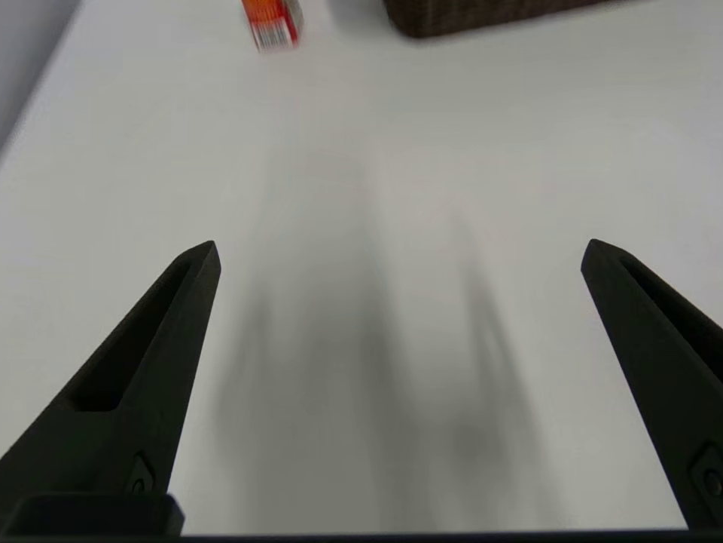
(1) What's the depth to point (159, 76) (centimetres)? Number only.
Solution: 39.4
(2) Estimate how far from the lens point (551, 71) is. (Unit: centimetres) Number only.
Solution: 31.6
(3) How far away from the viewer does point (129, 200) sit (centimetres)? Number only.
Solution: 31.0
(4) How long would a straight line from point (105, 121) to point (490, 93) be (centimetres)? Number only.
Solution: 28.2
